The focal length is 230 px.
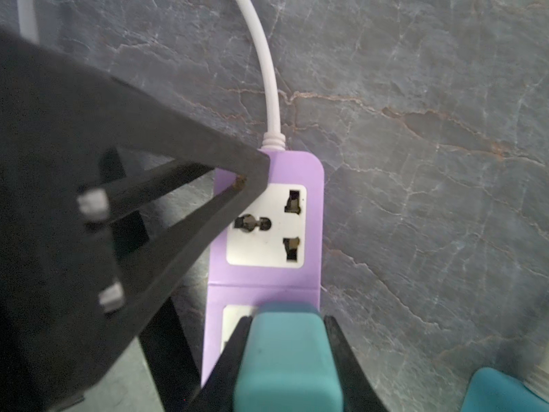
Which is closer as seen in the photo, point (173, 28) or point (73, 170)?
point (73, 170)

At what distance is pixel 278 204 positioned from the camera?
101mm

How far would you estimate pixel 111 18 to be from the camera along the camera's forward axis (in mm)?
140

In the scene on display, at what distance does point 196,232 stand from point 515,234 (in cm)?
16.9

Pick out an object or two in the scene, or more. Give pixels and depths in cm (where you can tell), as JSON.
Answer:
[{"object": "teal plug", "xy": [287, 359]}, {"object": "grey marbled tabletop", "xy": [451, 179], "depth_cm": 12.8}, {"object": "socket", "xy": [265, 225], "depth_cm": 10.2}, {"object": "purple power strip", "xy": [265, 280], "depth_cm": 10.0}, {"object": "white cord", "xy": [268, 71]}]

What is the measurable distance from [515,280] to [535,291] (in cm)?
1.2

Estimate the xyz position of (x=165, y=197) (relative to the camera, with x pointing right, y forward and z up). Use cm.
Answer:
(-6.2, 13.6, 0.5)

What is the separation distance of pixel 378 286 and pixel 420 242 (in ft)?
0.108

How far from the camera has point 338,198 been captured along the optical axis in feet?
0.430

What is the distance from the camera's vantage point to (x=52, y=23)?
14.2 centimetres

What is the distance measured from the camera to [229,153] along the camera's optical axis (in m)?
0.073

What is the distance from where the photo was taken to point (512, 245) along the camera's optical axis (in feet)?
0.413

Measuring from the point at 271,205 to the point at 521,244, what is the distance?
145 millimetres

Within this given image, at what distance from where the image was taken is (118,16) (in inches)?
5.52

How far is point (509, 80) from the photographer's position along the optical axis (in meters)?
0.128

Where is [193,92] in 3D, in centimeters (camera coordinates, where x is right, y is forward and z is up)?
(-4.7, 13.7, 6.3)

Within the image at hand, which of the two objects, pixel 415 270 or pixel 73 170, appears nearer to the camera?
pixel 73 170
